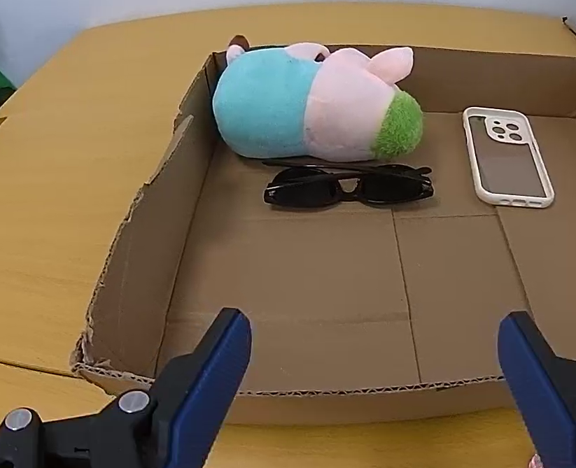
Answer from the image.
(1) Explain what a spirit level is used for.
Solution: A spirit level is used to check whether a surface is perfectly horizontal or vertical.
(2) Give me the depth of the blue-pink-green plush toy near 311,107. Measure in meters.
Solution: 0.342 m.
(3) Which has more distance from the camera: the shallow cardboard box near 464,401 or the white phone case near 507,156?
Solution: The white phone case.
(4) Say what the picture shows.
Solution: A cardboard box on a wooden surface holds a plush toy, a pair of dark sunglasses and a phone case, with gripper fingers in the foreground.
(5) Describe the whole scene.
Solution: An open, shallow cardboard box sits on a light wooden surface. Inside, a blue, pink and green plush toy lies against the back wall, with black sunglasses in front of it and a white-rimmed phone case to the right. Two dark gripper fingers reach in from the bottom of the view.
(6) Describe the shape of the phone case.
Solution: Rectangular with rounded corners
